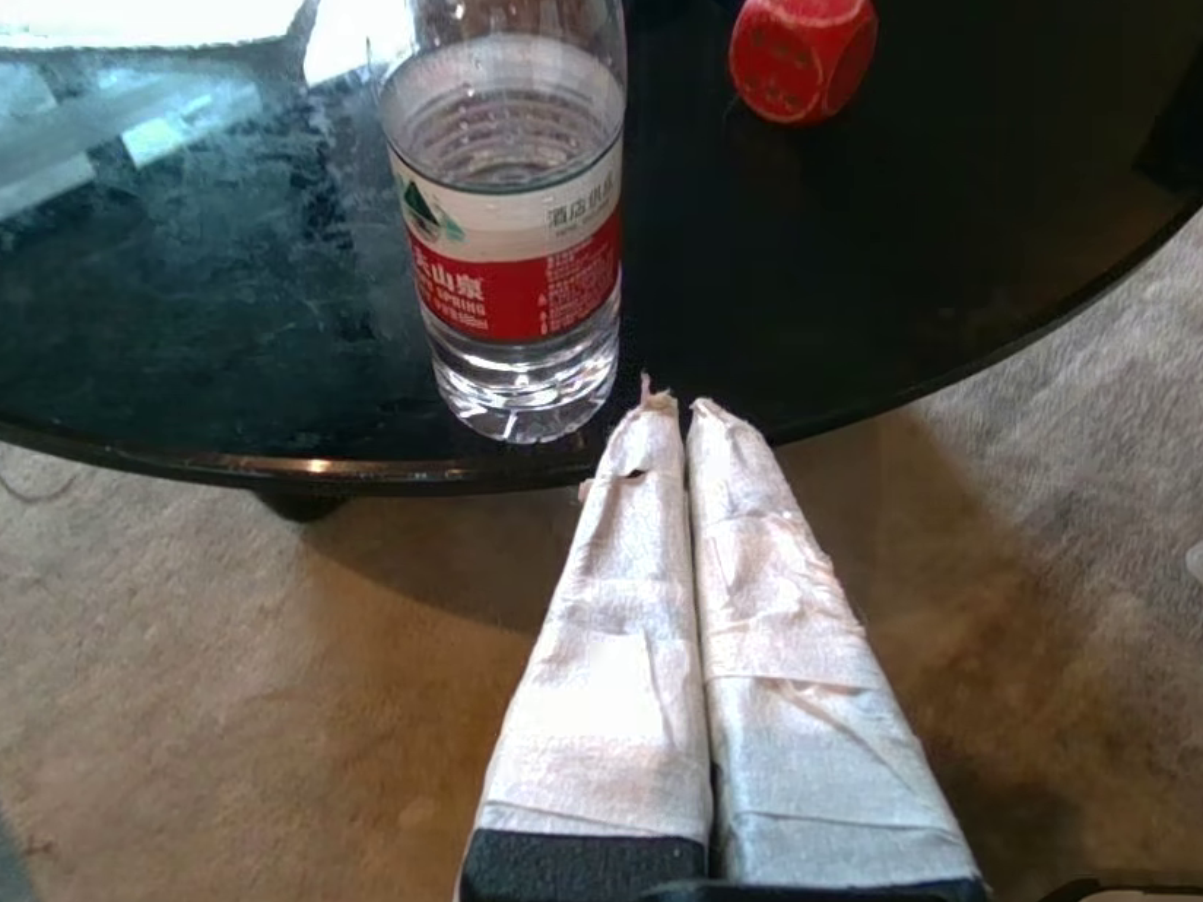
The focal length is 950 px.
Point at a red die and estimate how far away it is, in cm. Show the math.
Location: (800, 53)
Endpoints: (740, 12), (863, 74)
Span in pixels = sqrt((863 - 740)**2 + (74 - 12)**2) = 138 px
True span ~ 6.2 cm
Depth = focal length * true span / span in pixels = 950 * 6.2 / 138 = 42.7 cm
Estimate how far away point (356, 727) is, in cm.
73.4
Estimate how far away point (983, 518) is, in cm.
83.1
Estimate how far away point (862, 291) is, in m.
0.383
